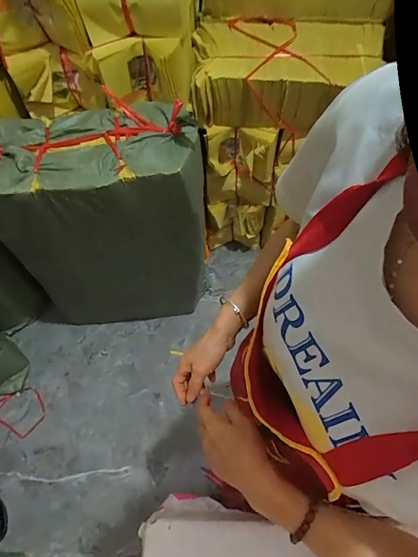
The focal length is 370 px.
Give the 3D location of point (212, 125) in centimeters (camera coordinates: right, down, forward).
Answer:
(1.0, -46.9, 113.2)

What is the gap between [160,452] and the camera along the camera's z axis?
131.2 centimetres

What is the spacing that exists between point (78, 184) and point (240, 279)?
3.144 feet

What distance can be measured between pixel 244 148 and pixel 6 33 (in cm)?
69.8

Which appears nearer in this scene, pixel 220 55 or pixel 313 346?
pixel 313 346

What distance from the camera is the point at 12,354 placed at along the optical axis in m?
1.410

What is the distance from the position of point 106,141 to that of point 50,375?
3.305ft

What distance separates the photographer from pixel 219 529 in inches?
18.27

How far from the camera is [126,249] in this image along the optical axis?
1181 mm

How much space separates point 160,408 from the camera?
4.547 ft

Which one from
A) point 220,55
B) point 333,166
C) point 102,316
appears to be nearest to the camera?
point 333,166

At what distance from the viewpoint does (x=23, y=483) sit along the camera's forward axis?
1299 millimetres

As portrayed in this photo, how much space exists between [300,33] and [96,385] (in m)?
1.372

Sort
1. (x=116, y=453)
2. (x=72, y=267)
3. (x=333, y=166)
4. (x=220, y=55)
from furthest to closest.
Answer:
(x=116, y=453)
(x=72, y=267)
(x=220, y=55)
(x=333, y=166)

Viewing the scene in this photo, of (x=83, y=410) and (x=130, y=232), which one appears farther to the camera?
(x=83, y=410)

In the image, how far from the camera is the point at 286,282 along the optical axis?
302 mm

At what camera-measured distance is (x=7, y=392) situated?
4.707 feet

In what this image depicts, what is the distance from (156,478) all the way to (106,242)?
827 millimetres

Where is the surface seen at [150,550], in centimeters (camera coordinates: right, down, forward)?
(-7.1, 33.0, 44.7)

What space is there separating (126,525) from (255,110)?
4.540 ft

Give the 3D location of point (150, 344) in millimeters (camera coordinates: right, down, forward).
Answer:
(-240, 272, 1523)

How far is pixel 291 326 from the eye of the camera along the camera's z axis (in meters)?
0.290
